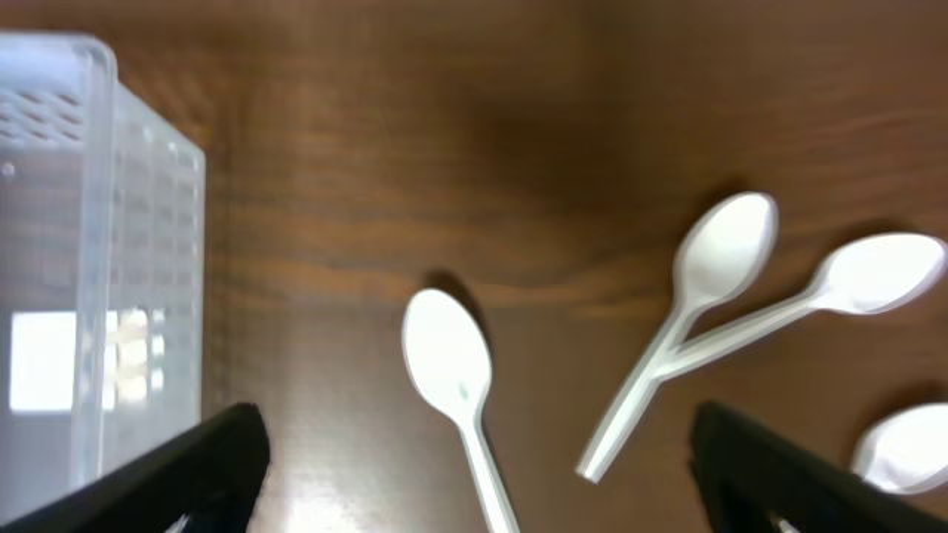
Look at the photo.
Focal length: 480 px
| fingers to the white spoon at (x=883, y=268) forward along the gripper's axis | 16.2 cm |
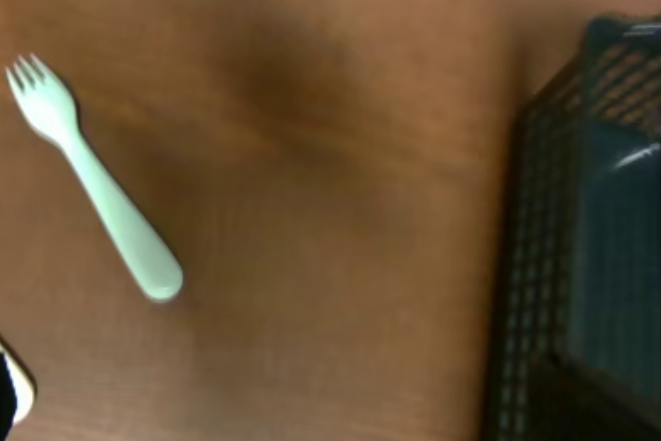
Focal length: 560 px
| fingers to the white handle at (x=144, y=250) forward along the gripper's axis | 17.7 cm |
